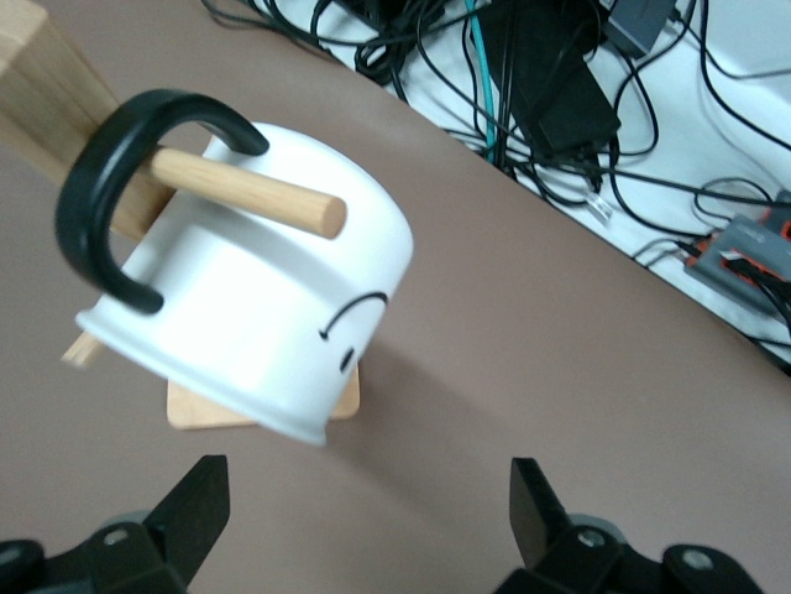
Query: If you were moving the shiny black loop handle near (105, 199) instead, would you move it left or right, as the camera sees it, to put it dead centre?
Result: right
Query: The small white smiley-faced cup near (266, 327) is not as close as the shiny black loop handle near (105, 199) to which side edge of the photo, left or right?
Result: left
